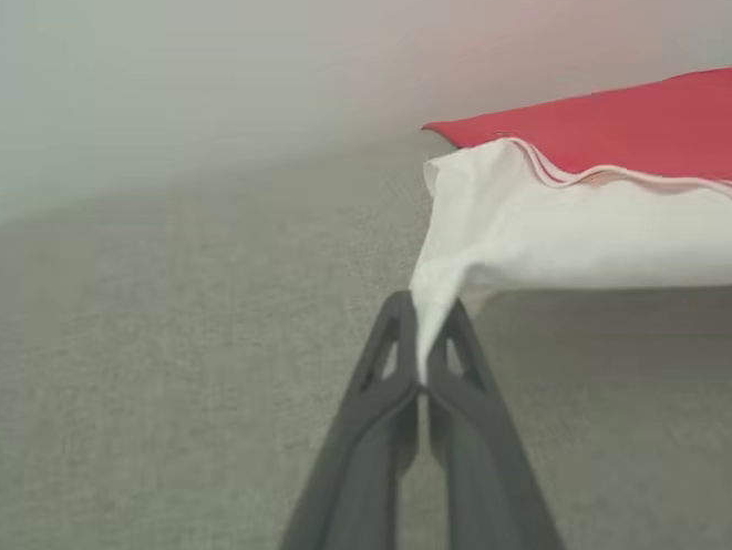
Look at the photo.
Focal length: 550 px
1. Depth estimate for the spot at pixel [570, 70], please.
509 mm
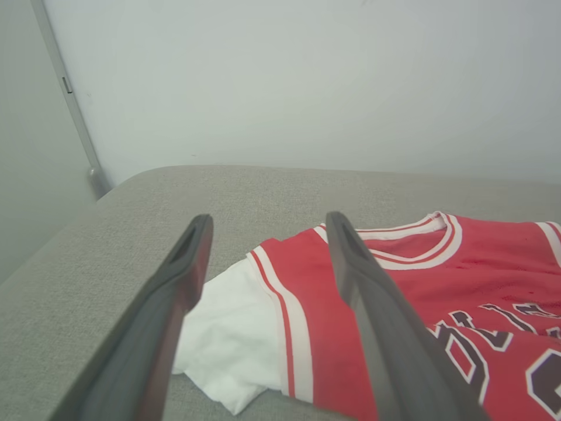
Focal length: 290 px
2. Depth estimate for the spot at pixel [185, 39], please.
569 mm
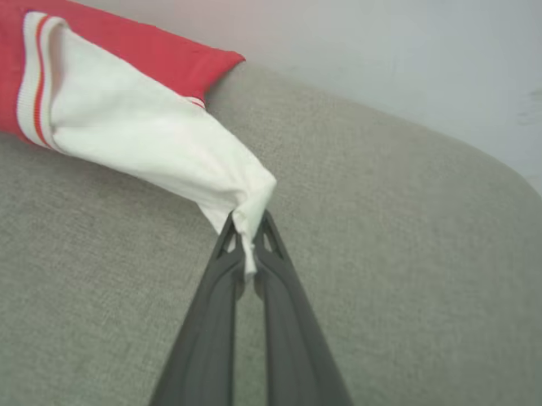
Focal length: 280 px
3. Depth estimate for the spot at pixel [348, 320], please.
181 mm
